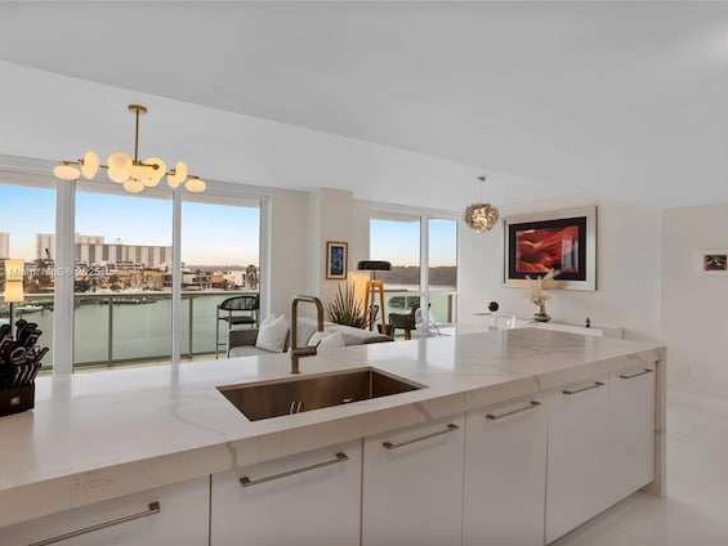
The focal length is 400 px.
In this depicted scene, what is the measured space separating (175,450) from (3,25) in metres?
1.47

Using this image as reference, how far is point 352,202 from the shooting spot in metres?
5.80

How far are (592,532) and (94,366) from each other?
490cm

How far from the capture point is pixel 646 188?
384 cm

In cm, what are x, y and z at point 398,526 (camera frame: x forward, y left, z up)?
(126, -11, -79)

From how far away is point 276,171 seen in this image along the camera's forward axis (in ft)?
15.0

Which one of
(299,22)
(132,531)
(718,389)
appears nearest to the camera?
(132,531)

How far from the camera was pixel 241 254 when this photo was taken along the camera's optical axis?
17.7ft

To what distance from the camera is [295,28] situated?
1412 mm

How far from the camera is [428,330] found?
18.2 ft

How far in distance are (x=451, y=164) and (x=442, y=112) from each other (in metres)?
2.12

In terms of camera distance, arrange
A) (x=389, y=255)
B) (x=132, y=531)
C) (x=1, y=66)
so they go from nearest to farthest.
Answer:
(x=132, y=531)
(x=1, y=66)
(x=389, y=255)

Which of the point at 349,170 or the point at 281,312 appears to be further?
the point at 281,312

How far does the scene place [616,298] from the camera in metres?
4.90

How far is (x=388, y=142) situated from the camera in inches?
104

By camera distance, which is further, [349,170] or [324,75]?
[349,170]

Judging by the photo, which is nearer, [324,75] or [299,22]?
[299,22]

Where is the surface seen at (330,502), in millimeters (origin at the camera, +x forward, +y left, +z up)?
(1126, 96, -646)

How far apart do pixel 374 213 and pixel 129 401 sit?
18.3 ft

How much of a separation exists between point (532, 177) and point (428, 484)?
3.05m

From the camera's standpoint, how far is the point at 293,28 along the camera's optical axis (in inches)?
55.5

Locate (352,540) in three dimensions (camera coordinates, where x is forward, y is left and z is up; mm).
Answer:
(1165, 36, -776)

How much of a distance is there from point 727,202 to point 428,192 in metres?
3.11
